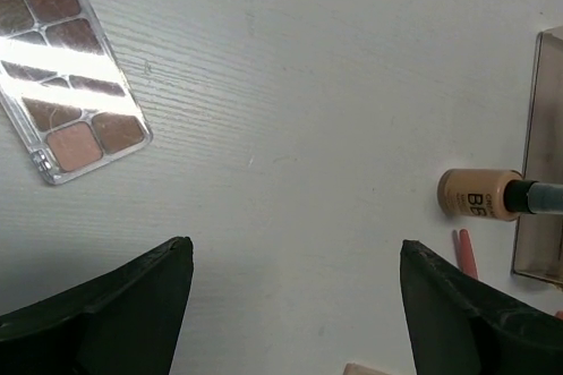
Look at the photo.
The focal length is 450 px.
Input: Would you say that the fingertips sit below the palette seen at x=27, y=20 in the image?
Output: yes
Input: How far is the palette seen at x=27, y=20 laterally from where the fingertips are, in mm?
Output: left: 121
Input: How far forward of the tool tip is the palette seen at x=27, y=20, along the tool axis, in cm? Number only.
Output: 10.2
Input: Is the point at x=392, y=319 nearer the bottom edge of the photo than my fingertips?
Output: yes
